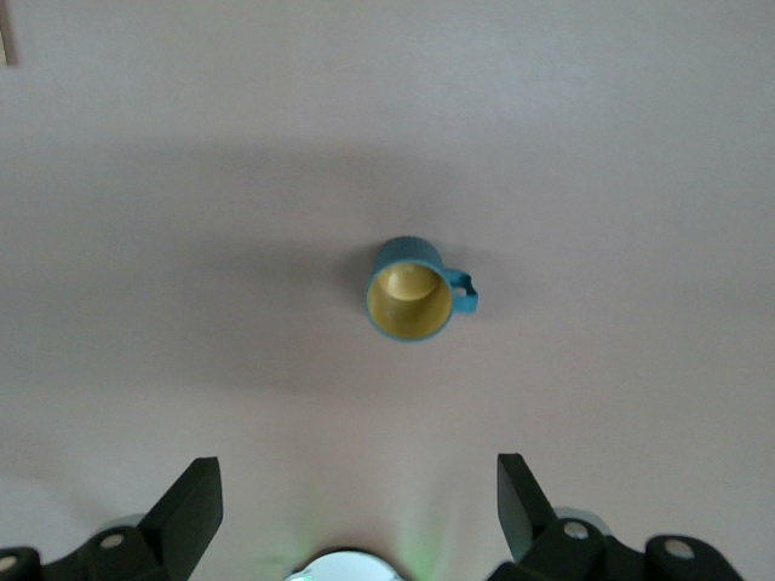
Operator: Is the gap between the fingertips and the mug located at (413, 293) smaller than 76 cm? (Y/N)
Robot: Y
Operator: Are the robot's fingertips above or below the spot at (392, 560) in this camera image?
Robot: above
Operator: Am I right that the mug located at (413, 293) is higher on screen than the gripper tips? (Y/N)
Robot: Y
